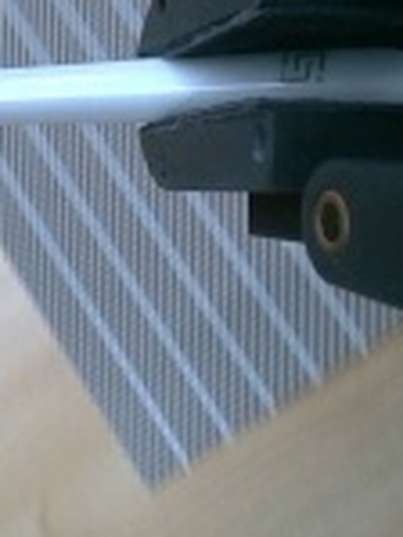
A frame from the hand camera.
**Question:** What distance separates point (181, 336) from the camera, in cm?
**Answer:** 19.4 cm

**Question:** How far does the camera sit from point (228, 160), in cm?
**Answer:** 8.5 cm

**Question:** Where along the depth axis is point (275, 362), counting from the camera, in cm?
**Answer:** 18.9 cm

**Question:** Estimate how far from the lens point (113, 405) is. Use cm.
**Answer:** 19.9 cm

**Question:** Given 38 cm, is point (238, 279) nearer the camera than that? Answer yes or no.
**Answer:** Yes

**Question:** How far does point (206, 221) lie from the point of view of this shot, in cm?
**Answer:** 19.1 cm

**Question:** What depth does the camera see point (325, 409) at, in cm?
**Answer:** 18.6 cm

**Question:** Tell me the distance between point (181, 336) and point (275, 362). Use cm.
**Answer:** 2.3 cm

